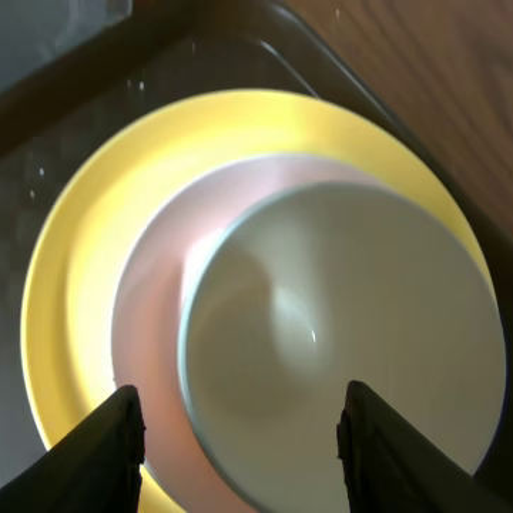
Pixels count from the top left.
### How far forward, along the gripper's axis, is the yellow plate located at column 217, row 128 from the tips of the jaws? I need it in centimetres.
12.6

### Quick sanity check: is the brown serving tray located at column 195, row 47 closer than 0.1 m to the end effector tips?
no

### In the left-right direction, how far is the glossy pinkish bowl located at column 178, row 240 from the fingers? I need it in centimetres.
left: 1.9

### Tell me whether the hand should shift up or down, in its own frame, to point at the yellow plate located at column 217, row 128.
up

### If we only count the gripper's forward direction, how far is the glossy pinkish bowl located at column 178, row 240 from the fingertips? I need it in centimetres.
7.1

